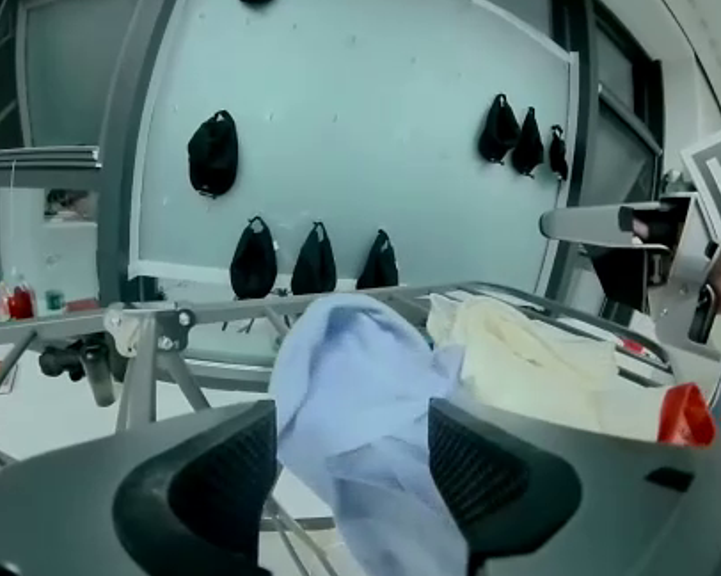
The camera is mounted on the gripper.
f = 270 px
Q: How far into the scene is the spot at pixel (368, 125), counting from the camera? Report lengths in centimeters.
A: ~75.7 cm
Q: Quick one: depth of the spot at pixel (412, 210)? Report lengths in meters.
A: ~0.881 m
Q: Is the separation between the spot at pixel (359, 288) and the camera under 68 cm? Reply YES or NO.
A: NO
